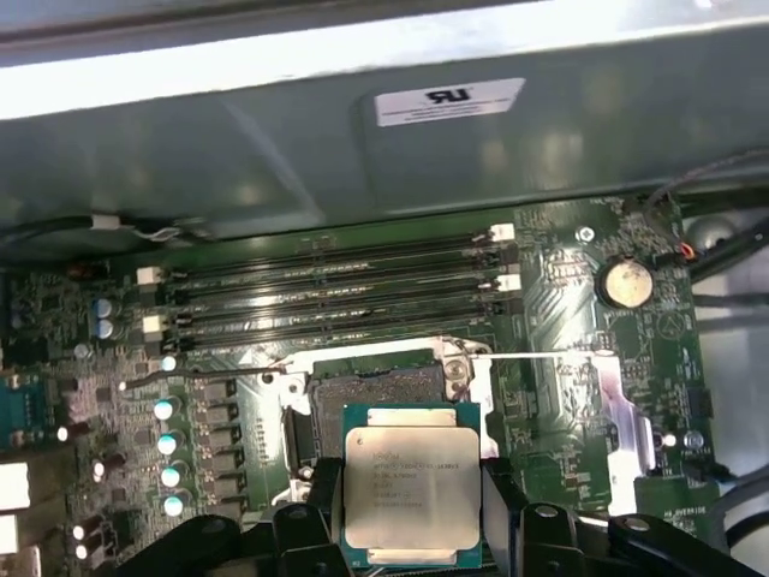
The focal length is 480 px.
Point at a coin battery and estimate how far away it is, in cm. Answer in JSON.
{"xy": [625, 283], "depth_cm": 20.3}
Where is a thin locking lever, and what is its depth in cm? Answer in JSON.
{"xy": [541, 356], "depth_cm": 20.8}
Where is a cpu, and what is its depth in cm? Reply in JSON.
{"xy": [411, 485], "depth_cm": 15.0}
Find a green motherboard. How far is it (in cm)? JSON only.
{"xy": [565, 398], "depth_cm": 20.8}
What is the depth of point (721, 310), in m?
0.222
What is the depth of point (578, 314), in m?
0.209
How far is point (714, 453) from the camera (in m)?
0.206
